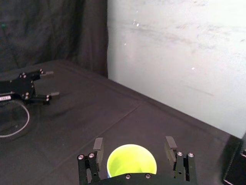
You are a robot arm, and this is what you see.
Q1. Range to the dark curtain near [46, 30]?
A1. I'd say 71.1 centimetres.

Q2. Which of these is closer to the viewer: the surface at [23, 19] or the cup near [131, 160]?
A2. Closer: the cup near [131, 160]

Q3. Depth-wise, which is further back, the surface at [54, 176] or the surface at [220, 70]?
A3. The surface at [220, 70] lies farther out.

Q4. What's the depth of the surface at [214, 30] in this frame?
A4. Its depth is about 53.8 centimetres.

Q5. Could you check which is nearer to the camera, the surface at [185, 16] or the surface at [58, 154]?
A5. Going with the surface at [58, 154].

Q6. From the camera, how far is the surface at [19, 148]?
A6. That's 33.6 centimetres.

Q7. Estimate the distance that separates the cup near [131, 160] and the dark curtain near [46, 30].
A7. 72.3 centimetres or so.

